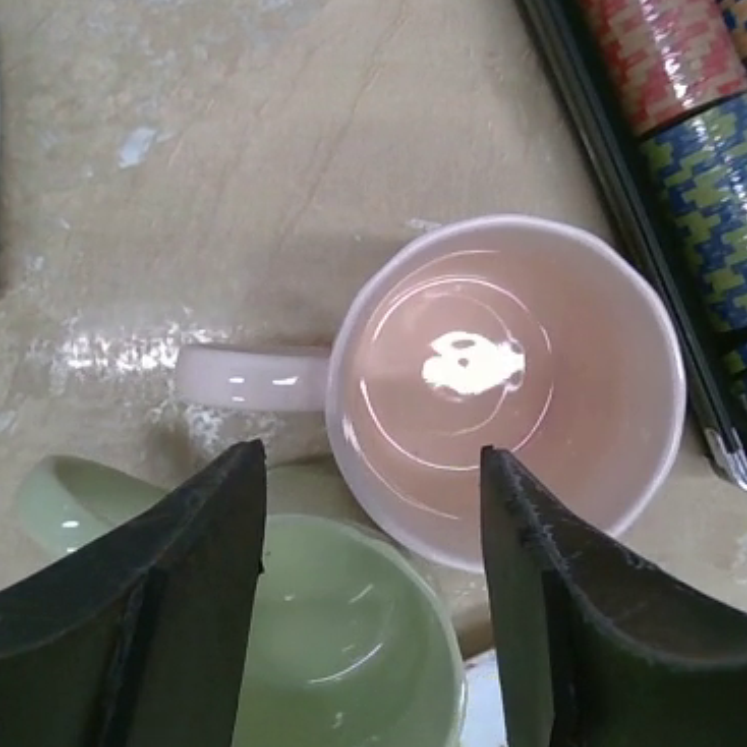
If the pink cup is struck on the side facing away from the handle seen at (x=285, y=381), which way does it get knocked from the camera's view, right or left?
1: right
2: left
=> 2: left
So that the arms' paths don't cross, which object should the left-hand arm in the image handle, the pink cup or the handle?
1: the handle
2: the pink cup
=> 1: the handle
